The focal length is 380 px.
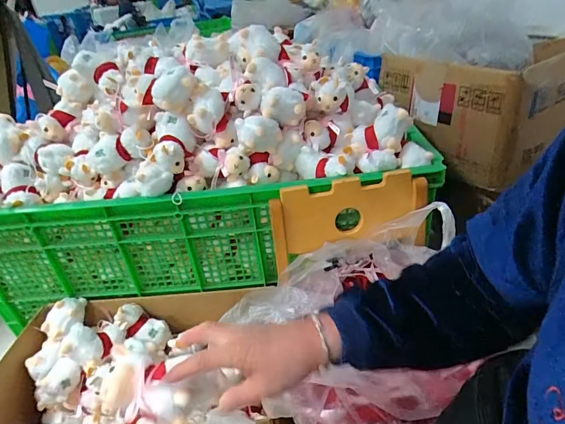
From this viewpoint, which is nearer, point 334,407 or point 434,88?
point 334,407

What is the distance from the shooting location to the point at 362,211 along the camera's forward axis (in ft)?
2.29

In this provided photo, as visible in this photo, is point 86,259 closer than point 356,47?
Yes

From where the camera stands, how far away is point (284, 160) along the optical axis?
74.6 cm

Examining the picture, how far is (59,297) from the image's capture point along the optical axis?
0.85 meters

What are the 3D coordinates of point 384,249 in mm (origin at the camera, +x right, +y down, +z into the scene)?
(184, 67, 688)

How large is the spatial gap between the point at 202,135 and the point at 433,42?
2.342 ft

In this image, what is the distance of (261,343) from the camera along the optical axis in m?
0.39

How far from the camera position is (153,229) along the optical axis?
0.76 metres

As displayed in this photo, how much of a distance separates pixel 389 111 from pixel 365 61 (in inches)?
34.34

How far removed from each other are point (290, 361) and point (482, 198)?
0.84m

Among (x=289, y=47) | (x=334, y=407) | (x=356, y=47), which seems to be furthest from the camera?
(x=356, y=47)

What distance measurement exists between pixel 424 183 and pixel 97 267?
2.233 feet

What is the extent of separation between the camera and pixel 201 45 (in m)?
0.76

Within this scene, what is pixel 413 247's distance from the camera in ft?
2.23

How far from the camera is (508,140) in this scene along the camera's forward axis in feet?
3.01

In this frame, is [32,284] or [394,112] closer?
[394,112]

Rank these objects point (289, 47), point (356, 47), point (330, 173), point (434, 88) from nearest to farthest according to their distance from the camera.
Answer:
point (330, 173)
point (289, 47)
point (434, 88)
point (356, 47)

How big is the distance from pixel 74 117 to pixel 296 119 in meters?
0.46

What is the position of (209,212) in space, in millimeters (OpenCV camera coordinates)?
(-140, 1, 737)

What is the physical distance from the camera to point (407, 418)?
544 millimetres

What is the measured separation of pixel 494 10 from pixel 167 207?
46.02 inches

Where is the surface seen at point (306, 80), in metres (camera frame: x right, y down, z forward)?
(0.049, -0.270, 0.785)
